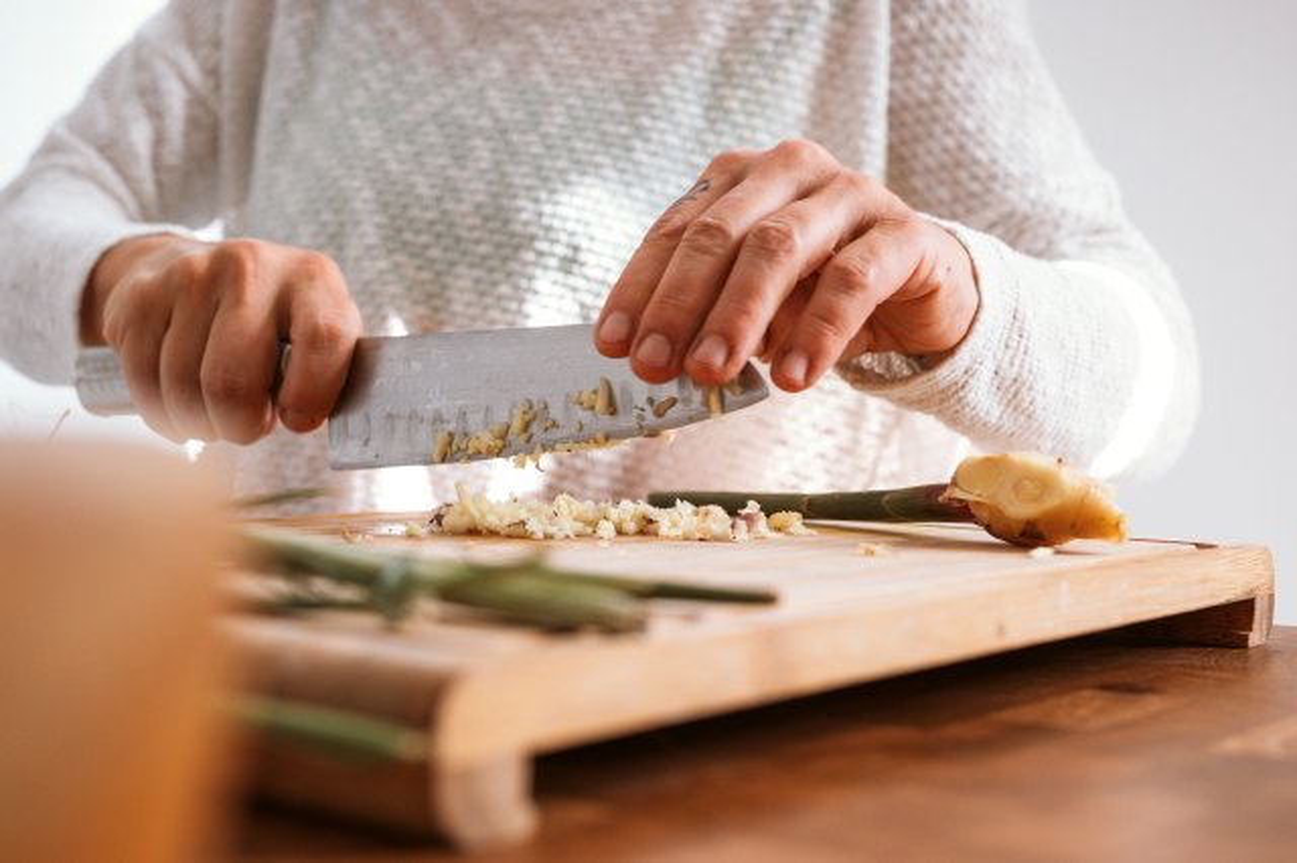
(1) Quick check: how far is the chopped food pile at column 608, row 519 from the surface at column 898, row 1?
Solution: 0.535 meters
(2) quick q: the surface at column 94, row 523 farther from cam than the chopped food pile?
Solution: no
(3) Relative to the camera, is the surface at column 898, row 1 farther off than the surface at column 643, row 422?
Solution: yes
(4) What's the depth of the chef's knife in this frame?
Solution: 0.955 meters
